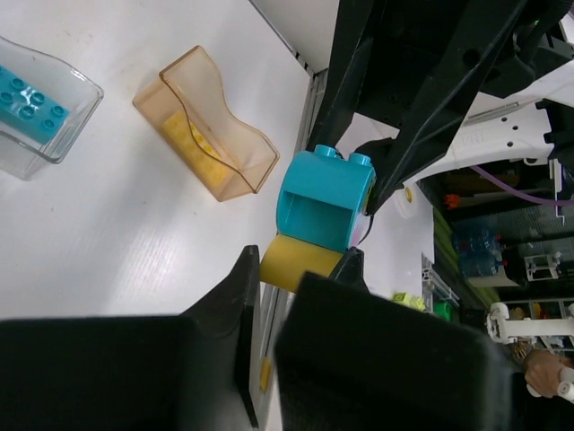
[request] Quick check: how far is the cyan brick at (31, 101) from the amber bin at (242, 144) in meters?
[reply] 0.24m
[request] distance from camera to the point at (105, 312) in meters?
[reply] 0.32m
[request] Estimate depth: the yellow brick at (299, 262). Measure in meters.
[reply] 0.14m
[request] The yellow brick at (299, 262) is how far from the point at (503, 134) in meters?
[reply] 0.44m
